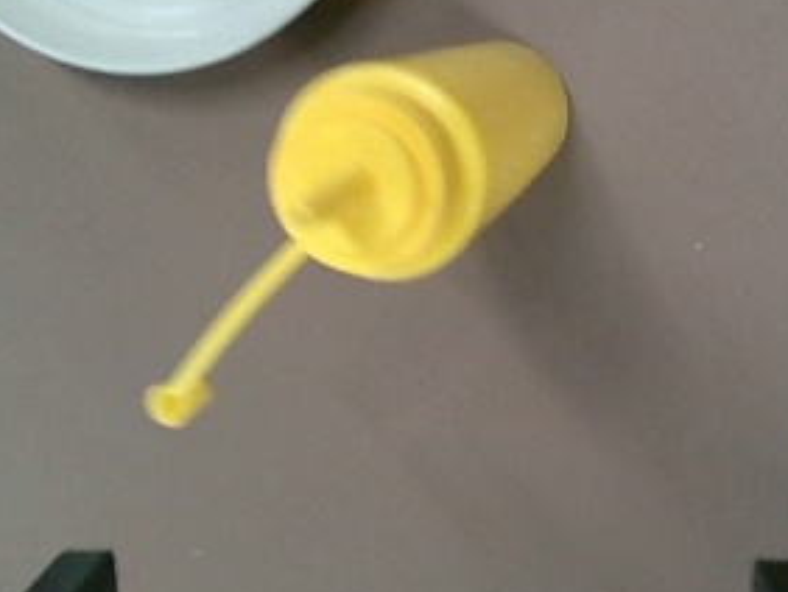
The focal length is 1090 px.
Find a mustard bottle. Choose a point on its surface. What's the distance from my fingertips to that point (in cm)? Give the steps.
Where the fingertips would meet: pixel (444, 582), depth ~ 16.4 cm
Mustard bottle: pixel (409, 163), depth ~ 22.4 cm
Forward = object depth - fingertip depth = 22.4 - 16.4 = 6.0 cm
Right of the fingertips ~ -1.1 cm
Down from the fingertips ~ -6.5 cm
Straight-line distance = sqrt(forward**2 + right**2 + down**2) = sqrt(6.0**2 + (-1.1)**2 + (-6.5)**2) = 8.9 cm
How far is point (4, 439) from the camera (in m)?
0.44
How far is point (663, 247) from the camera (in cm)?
36.8
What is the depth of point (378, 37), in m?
0.38
